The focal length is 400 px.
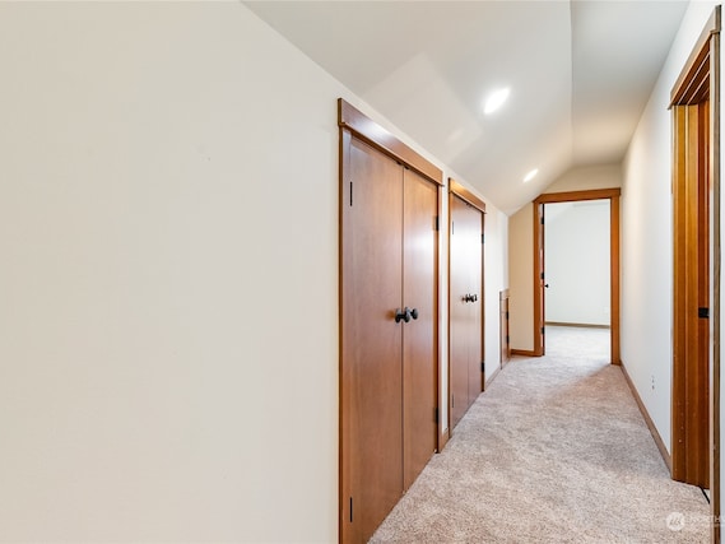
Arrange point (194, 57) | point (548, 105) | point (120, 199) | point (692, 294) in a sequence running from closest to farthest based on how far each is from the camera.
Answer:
point (120, 199) < point (194, 57) < point (692, 294) < point (548, 105)

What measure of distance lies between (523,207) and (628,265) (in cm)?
152

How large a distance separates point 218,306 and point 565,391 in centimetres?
373

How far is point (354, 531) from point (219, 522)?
0.81m

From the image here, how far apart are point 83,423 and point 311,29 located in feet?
3.97

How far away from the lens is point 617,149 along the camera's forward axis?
4.22 metres

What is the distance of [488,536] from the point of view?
5.73ft

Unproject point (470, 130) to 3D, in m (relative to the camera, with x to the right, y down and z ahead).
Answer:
(0.68, -0.89, 2.52)

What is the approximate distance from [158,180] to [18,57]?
0.95 feet

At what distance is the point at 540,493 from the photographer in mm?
2070

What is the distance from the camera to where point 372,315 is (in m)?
1.75

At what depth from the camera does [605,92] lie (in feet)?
9.37

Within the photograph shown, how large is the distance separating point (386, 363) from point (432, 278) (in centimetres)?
78

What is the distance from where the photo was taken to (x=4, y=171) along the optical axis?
608 millimetres

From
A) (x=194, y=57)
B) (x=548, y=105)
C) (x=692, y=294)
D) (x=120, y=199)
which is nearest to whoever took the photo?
(x=120, y=199)

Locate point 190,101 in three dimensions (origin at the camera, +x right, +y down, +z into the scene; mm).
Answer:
(-404, -400, 925)

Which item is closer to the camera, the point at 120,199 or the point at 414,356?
the point at 120,199

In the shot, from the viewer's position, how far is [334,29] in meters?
1.28

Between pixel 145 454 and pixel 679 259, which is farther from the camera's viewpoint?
pixel 679 259

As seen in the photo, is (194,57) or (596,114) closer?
(194,57)

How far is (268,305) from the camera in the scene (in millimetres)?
1170

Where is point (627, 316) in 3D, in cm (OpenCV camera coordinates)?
(277, 47, 424)

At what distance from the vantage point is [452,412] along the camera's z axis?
285cm
